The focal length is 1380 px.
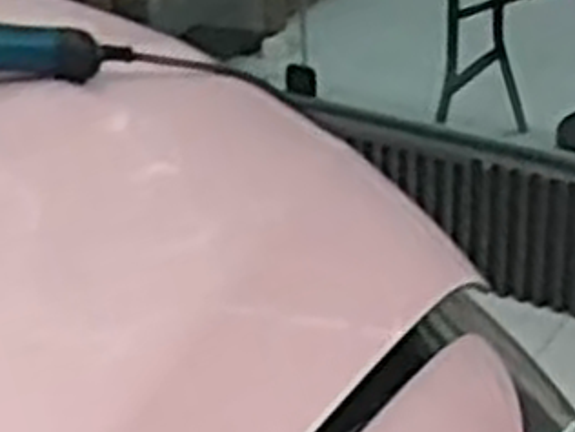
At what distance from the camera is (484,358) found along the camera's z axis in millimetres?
934

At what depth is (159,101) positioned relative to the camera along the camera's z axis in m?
1.081

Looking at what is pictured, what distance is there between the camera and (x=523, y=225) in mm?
2846

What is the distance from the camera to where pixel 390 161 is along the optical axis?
2.913 meters

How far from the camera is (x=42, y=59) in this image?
3.292 feet

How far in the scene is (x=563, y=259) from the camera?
2.841 meters

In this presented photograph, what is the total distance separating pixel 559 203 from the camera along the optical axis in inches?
109.14

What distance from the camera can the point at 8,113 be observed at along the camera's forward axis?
1006 mm

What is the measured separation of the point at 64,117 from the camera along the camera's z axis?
102.5 cm
